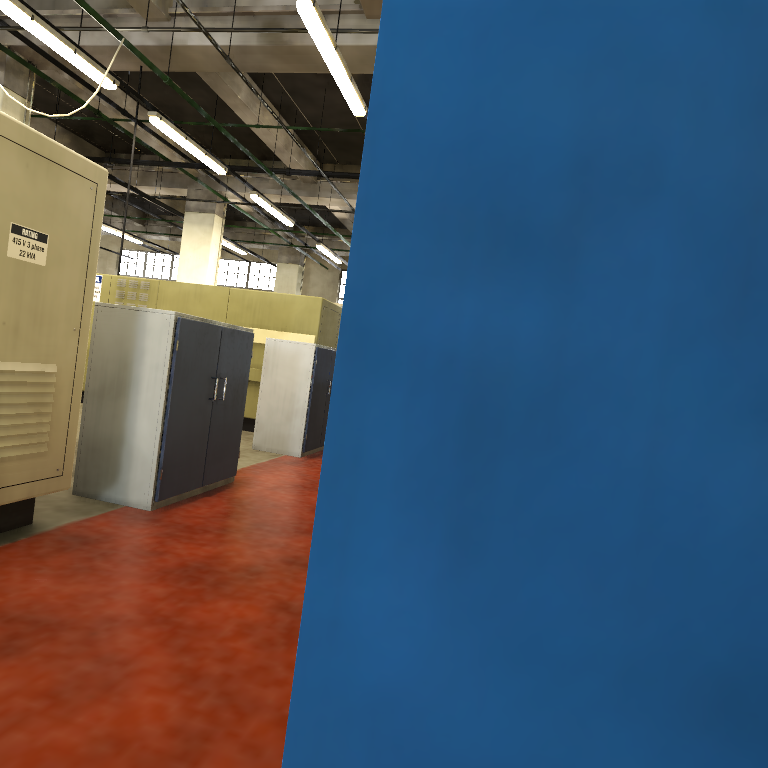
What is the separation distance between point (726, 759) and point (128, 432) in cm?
265.0

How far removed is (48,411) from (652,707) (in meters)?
2.250

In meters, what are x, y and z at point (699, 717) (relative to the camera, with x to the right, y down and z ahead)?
(0.321, 0.339, 0.538)

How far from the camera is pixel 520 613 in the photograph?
577mm

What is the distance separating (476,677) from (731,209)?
56.2cm

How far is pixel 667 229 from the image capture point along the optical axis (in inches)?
21.53

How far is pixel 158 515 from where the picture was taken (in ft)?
8.396

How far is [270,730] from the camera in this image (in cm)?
119.5

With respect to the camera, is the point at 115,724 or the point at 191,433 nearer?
the point at 115,724

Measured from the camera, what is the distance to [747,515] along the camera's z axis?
53.0 cm

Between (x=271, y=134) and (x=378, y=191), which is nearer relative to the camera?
(x=378, y=191)

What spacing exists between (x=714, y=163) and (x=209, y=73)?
745.8 cm

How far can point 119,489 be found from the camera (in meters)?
2.640

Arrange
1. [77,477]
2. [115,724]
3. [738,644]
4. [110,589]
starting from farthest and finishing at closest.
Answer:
[77,477] > [110,589] > [115,724] > [738,644]

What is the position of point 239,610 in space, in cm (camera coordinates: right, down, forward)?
(-47.2, 74.0, 172.9)

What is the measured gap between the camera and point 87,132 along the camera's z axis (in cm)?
1013.1

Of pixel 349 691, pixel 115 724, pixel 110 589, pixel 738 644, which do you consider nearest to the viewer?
pixel 738 644

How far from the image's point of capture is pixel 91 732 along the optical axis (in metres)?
1.117

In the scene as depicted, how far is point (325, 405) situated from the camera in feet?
16.261

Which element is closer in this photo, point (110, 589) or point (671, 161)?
point (671, 161)

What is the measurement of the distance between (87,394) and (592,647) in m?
2.742

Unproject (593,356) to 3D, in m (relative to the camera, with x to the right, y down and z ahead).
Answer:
(0.222, -0.029, 0.562)

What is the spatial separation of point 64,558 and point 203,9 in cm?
574.7
